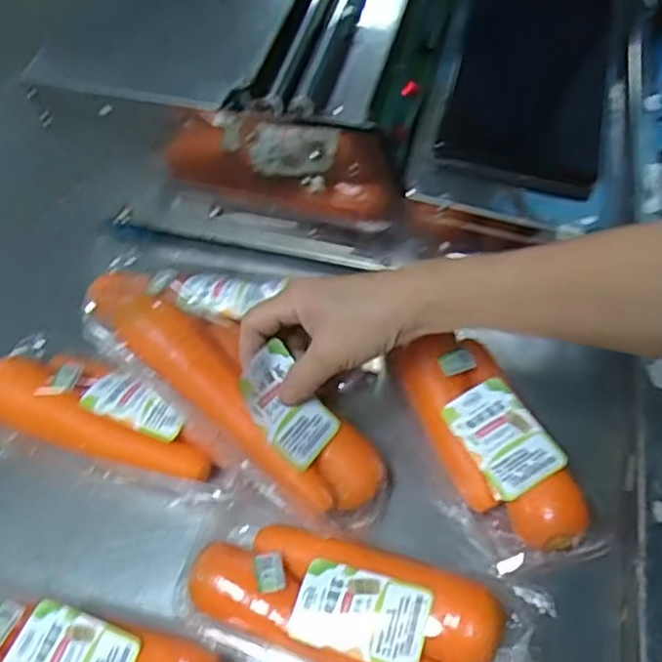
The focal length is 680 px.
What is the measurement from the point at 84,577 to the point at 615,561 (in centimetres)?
36.5

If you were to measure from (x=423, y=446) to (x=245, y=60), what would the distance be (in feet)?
1.084

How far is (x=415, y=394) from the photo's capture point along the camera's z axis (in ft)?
1.694

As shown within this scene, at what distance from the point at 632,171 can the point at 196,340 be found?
1.459ft

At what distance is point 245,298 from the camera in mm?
516

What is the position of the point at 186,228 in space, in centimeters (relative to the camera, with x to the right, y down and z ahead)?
(-13.4, -9.4, 63.1)

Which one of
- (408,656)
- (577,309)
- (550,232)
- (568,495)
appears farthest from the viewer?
(550,232)

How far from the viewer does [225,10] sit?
0.573m

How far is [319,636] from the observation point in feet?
1.362

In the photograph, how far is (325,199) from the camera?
2.057 ft

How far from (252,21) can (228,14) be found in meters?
0.033

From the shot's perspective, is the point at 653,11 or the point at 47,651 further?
the point at 653,11

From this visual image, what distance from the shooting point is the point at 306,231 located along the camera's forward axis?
580 millimetres

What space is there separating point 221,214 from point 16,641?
34.7cm

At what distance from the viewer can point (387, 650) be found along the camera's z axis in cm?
40.6

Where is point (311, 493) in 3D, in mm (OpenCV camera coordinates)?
(-12, 105, 441)

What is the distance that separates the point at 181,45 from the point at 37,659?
462 millimetres

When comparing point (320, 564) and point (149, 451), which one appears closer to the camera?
point (320, 564)

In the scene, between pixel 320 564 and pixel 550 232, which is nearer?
pixel 320 564

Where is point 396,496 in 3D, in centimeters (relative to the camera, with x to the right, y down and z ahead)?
(4.8, 12.1, 49.9)

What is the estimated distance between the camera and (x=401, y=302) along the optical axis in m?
0.396

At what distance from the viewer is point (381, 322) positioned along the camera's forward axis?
0.404m

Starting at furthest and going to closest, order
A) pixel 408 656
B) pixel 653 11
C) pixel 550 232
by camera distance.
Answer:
1. pixel 653 11
2. pixel 550 232
3. pixel 408 656
